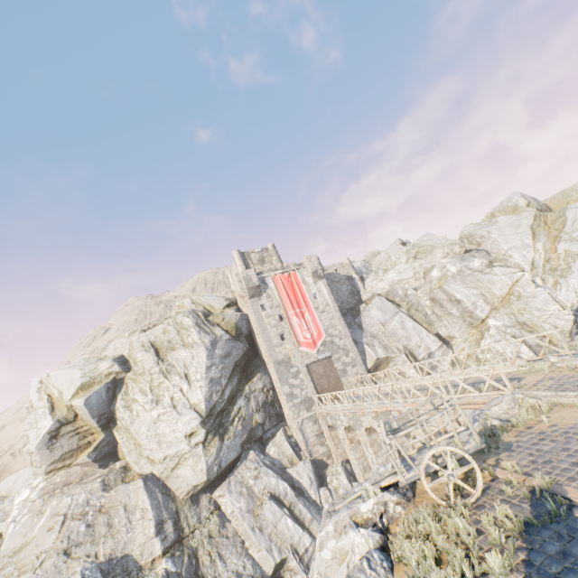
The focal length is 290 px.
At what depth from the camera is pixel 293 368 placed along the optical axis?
27031 millimetres

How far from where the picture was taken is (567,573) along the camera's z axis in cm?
396

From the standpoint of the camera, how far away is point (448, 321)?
30.1 m

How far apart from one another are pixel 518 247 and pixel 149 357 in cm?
3593

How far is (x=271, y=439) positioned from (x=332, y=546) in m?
21.3

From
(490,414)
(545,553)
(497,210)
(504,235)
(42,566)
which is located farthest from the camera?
(497,210)

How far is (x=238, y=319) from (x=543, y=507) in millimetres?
26002

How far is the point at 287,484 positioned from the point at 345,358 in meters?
12.2

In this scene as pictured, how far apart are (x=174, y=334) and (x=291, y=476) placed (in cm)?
1554

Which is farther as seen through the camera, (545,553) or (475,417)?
(475,417)

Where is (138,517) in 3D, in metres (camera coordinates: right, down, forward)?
(-9.99, 15.15, 19.20)

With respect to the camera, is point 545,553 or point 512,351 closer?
point 545,553

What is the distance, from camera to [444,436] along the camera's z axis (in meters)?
7.52

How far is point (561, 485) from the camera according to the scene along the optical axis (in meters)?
5.48

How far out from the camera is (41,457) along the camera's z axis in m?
22.5

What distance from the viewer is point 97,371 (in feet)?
82.3

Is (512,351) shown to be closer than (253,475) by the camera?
No

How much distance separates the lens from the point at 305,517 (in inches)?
802

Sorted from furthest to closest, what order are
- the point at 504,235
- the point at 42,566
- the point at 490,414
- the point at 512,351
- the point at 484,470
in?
1. the point at 504,235
2. the point at 512,351
3. the point at 42,566
4. the point at 490,414
5. the point at 484,470

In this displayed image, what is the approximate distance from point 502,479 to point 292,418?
69.2 feet

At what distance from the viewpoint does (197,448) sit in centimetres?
2167

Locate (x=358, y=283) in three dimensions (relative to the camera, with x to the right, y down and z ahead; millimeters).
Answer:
(8741, -743, 36562)

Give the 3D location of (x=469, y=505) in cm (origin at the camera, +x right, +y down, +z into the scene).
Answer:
(373, 448, 598)
